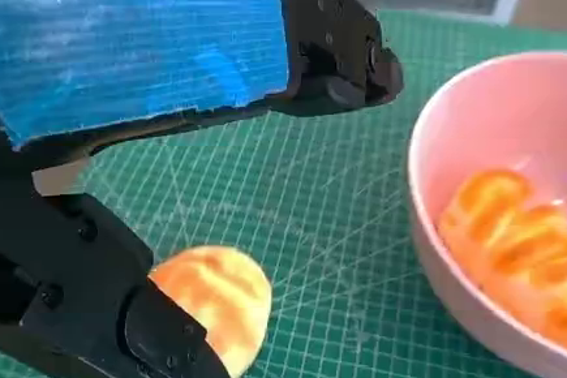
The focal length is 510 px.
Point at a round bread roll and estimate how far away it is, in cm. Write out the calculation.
Location: (218, 284)
Edge pixels: (187, 250), (261, 343)
Apparent span = sqrt((261 - 187)^2 + (343 - 250)^2) = 119 px
True span ≈ 6.3 cm
Distance = focal length * true span / apparent span = 510 * 6.3 / 119 = 27.0 cm
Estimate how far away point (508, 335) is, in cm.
20.4
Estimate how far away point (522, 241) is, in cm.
26.3
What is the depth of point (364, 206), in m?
0.34
